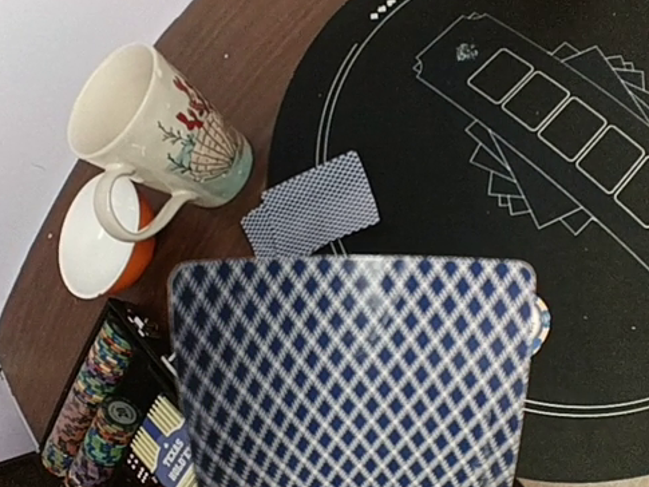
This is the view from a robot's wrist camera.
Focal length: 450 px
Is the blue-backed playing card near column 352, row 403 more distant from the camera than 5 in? no
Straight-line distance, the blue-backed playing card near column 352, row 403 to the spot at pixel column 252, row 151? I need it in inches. 13.7 in
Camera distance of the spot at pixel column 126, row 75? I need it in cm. 30.8 cm
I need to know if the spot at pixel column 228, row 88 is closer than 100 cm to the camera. yes
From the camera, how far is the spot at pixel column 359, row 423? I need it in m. 0.066 m
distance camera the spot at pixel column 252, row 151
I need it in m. 0.391 m
